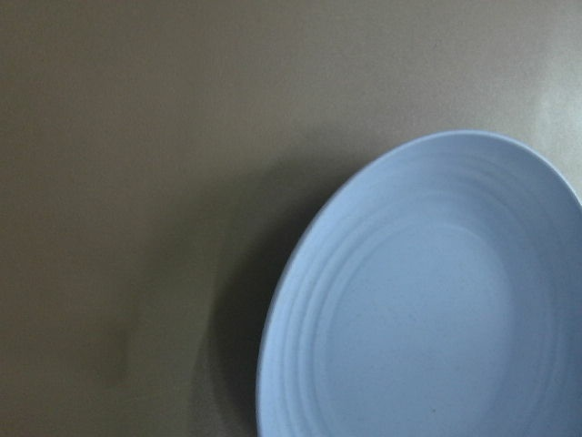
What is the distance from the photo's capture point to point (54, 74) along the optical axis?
16.4 cm

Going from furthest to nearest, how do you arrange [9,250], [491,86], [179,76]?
[491,86]
[179,76]
[9,250]

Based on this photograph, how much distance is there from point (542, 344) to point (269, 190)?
7.98 inches

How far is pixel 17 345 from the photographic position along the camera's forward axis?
0.16 metres

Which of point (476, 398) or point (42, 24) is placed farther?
point (476, 398)

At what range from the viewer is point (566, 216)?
0.802 ft

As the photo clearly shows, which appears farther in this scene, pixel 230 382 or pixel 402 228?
pixel 402 228

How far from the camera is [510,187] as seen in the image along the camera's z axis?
23.5 cm

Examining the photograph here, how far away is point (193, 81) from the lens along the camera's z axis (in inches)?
7.30

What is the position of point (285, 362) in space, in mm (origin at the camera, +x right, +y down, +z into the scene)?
(-3, 65, 194)

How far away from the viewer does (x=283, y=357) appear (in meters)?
0.19

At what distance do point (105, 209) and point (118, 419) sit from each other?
0.09 metres

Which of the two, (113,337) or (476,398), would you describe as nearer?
(113,337)

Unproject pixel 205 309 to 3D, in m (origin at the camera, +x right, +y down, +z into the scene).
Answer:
(-0.039, 0.040, 0.192)

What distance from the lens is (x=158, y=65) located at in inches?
7.07

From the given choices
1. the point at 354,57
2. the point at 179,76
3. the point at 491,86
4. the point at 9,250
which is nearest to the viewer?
the point at 9,250

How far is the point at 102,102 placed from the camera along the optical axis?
0.17 meters

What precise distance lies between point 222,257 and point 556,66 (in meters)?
0.25

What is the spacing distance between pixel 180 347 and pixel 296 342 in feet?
0.17

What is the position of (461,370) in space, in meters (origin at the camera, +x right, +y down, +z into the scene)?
(0.100, 0.088, 0.250)

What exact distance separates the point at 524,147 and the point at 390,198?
76 mm

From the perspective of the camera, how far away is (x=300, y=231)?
20.9 centimetres

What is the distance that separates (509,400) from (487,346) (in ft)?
0.13
